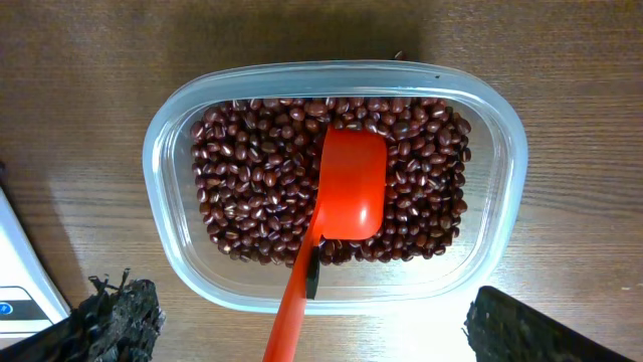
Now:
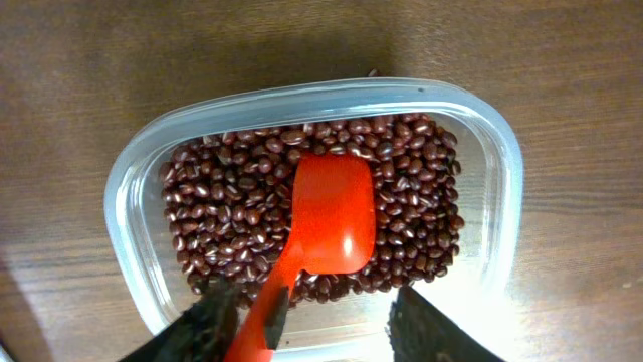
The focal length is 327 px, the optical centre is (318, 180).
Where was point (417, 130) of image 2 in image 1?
[433, 114]
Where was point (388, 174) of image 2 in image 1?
[404, 152]
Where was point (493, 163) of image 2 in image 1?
[500, 154]
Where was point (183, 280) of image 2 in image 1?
[203, 228]
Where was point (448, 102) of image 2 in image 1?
[463, 91]
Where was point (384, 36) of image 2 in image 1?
[414, 18]
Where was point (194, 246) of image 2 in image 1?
[215, 200]
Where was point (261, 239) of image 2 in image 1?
[275, 201]
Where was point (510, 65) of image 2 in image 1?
[539, 59]
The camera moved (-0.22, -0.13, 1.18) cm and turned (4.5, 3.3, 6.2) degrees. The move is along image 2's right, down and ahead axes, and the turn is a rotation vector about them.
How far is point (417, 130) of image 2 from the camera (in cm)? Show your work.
Match in image 1: (433, 114)
Lens distortion: small
Without the rotation = (433, 114) rotated by (-4.5, -3.3, -6.2) degrees = (405, 131)
Disparity in x = 405 - 417 = -12 px
Pixels from centre = 405 - 318 = 87 px
Depth = (focal length × move right - pixels from centre × move ahead) / disparity = (327 × (-0.22) - 87 × 1.18) / (-12) = (-71.94 - 102.66) / (-12) = -174.6 / (-12) = 14.5 cm
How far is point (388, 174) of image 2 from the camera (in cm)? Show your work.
Match in image 1: (404, 152)
Lens distortion: small
Without the rotation = (404, 152) rotated by (-4.5, -3.3, -6.2) degrees = (382, 170)
Disparity in x = 382 - 388 = -6 px, too small to triangulate
Depth by eye ≈ 14.8 cm
